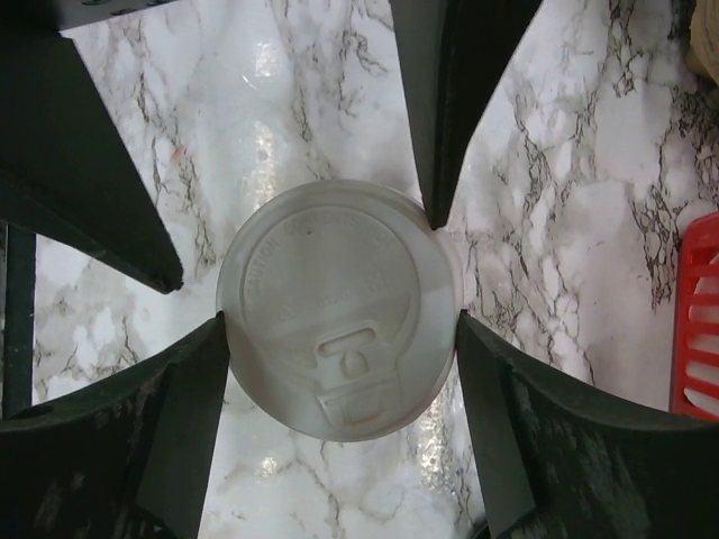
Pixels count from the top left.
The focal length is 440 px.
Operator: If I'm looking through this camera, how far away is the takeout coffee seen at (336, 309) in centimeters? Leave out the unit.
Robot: 14.4
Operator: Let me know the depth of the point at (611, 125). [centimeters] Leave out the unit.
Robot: 25.1
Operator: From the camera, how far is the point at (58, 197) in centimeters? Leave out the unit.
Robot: 9.8
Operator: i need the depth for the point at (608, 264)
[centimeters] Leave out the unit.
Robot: 25.2
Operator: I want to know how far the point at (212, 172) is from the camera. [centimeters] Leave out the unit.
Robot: 26.9
